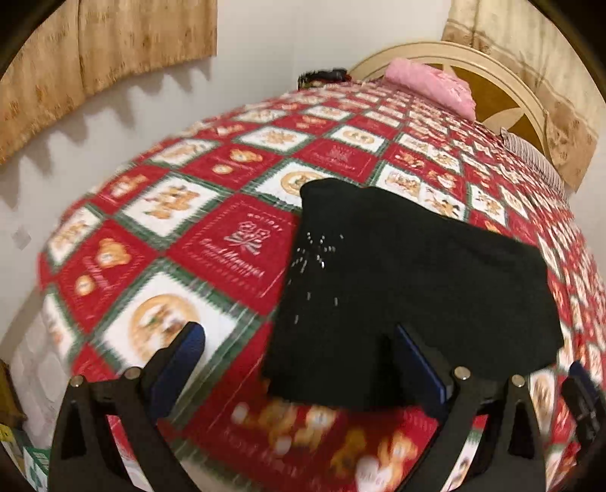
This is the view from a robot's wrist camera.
[request] Say whether point (130, 228) sits closer to the lens than point (423, 290) does.
[reply] No
[request] What is the distance between the camera and point (147, 284)?
[reply] 5.5 inches
[request] what's the real distance point (423, 290) to point (274, 122)
[reply] 13.3 inches
[request] How much distance separates the camera from point (178, 122)?
[reply] 35.8 inches
[request] How far is point (97, 271) from me, looking through this camera?
[reply] 5.4 inches
[request] Range to point (224, 393)?
[reply] 4.2 inches
[request] Compute the depth of point (274, 122) in camera coordinates.
[reply] 13.2 inches
